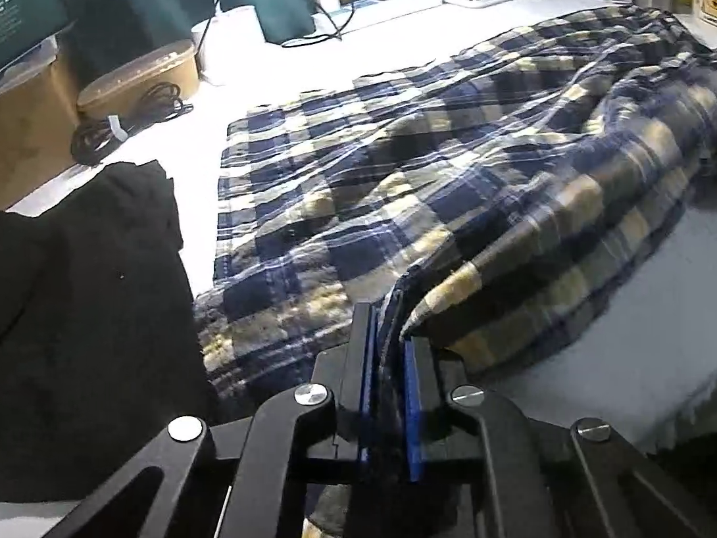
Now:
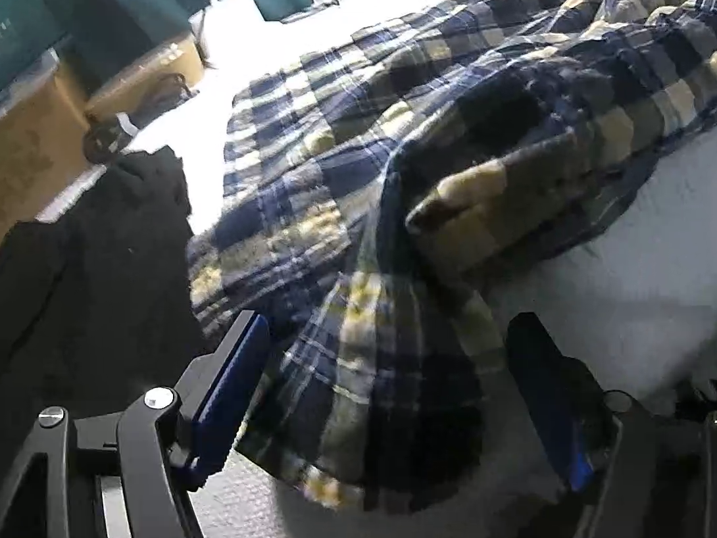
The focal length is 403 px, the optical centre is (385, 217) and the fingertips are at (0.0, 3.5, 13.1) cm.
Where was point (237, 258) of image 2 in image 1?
[248, 330]
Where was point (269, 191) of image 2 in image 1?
[277, 266]
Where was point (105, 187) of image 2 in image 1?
[95, 198]
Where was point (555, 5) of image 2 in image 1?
[555, 86]
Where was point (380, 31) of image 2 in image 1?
[382, 83]
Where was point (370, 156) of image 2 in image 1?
[375, 238]
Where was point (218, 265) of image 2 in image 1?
[229, 334]
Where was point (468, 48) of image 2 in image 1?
[468, 122]
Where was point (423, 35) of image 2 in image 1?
[426, 102]
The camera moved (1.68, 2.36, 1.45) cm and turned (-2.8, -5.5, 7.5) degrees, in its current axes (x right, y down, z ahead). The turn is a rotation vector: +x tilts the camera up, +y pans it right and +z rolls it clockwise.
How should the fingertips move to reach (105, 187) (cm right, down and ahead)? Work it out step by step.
Match in image 1: (95, 198)
Lens distortion: too large to triangulate
Estimated depth ≈ 25.9 cm
Right of the camera ≈ -21.9 cm
Down from the camera ≈ -2.4 cm
From the fingertips = (right, down, depth) - fingertips = (-21.9, -2.4, 25.9) - (0.0, 3.5, 13.1) = (-21.9, -5.9, 12.8) cm
Between the fingers? no
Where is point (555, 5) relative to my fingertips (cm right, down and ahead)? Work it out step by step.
Match in image 1: (555, 86)
Lens distortion: too large to triangulate
Estimated depth ≈ 25.2 cm
Right of the camera ≈ 12.7 cm
Down from the camera ≈ -15.9 cm
From the fingertips = (right, down, depth) - fingertips = (12.7, -15.9, 25.2) - (0.0, 3.5, 13.1) = (12.7, -19.4, 12.1) cm
Between the fingers? no
